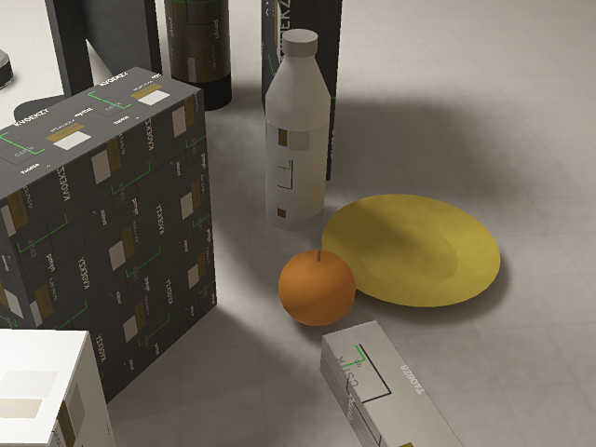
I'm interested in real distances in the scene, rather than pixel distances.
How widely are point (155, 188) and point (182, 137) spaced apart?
0.128 ft

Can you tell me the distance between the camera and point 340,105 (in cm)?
85.8

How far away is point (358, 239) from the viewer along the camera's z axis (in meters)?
0.628

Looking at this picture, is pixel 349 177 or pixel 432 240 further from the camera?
pixel 349 177

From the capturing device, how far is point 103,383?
464 mm

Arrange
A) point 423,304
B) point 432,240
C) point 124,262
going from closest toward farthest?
point 124,262 → point 423,304 → point 432,240

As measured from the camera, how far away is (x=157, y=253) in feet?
1.520

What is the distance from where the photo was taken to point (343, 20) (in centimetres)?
110.3

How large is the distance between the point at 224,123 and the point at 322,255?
13.36 inches

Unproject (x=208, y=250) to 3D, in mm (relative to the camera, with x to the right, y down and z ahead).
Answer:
(-70, 22, 518)

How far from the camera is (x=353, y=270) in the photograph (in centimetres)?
58.4

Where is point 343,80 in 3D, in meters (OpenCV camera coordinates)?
(0.063, -0.199, 0.918)

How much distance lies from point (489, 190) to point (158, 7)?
0.691 metres

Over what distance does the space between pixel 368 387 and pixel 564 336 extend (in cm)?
19.8

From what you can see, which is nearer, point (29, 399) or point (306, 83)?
point (29, 399)

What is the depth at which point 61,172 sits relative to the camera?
36.2 cm

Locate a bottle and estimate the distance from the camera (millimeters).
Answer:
(296, 136), 580 millimeters

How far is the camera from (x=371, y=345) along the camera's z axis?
1.565ft

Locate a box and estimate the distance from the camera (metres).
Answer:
(109,221), 0.408 metres
